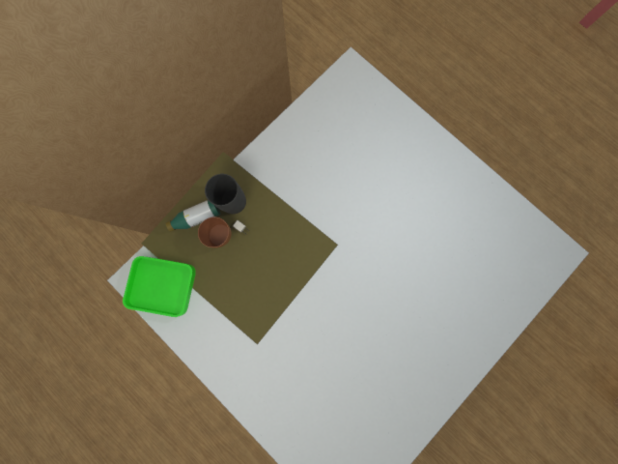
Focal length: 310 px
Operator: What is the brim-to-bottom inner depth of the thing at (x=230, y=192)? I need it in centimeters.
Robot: 13.0
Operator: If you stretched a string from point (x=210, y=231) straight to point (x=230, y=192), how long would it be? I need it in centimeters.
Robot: 12.9
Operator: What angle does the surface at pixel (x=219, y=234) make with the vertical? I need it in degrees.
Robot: 90
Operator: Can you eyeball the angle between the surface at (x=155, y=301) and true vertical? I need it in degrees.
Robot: 90
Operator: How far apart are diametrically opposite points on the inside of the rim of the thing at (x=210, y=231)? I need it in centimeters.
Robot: 8.2
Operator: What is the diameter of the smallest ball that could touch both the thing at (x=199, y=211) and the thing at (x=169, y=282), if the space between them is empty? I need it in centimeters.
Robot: 8.3
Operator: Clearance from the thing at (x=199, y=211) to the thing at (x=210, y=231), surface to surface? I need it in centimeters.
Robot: 1.2
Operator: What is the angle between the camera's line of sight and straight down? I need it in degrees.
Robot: 8
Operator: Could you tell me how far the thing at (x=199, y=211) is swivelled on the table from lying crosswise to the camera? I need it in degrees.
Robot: 24
